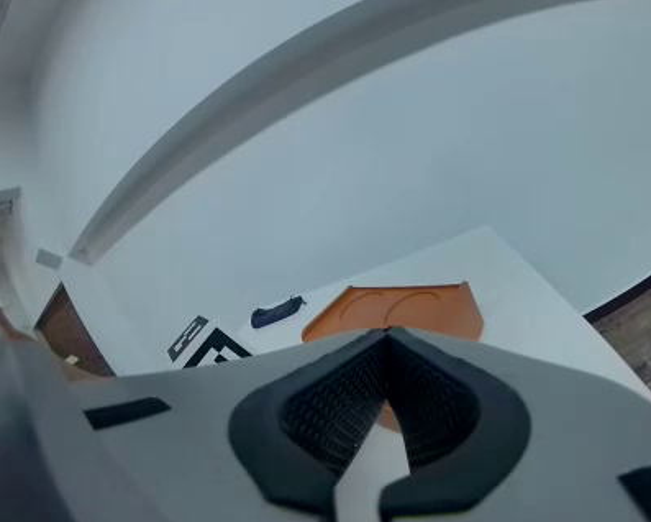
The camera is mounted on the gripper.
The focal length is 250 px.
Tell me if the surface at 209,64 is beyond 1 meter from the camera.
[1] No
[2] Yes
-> [1]
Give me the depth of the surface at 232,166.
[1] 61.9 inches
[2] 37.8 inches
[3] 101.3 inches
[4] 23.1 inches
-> [2]
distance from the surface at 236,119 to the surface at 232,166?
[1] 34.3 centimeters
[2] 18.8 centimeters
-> [2]
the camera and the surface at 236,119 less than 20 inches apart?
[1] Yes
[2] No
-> [2]
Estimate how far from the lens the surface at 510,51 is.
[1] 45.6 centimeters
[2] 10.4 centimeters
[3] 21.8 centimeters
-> [1]
